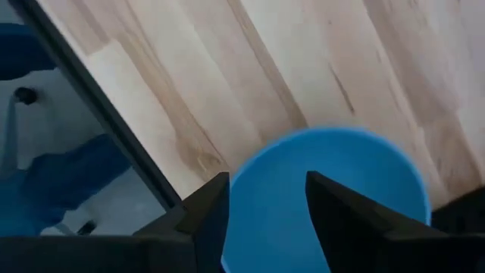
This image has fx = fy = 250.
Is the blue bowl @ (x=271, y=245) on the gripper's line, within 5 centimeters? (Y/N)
N
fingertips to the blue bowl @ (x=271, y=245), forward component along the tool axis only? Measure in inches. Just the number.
3.1
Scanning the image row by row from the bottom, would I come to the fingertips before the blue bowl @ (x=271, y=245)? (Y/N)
N
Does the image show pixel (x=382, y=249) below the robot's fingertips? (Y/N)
Y
